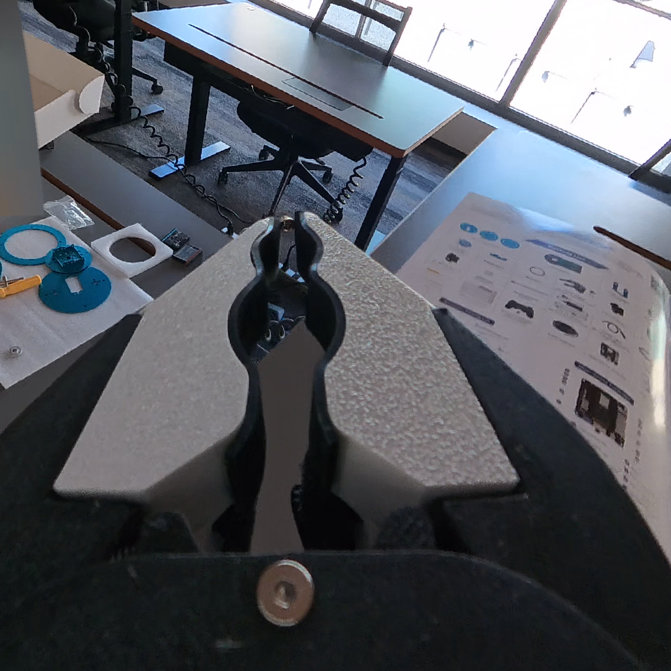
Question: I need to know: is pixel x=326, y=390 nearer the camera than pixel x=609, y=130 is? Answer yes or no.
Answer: yes

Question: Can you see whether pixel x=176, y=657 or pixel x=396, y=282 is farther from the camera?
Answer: pixel x=396, y=282

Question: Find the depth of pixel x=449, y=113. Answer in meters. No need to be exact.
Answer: 1.9m

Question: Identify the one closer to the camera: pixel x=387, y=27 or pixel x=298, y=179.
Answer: pixel x=387, y=27

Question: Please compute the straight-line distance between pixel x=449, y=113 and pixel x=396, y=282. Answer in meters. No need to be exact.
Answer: 2.0m

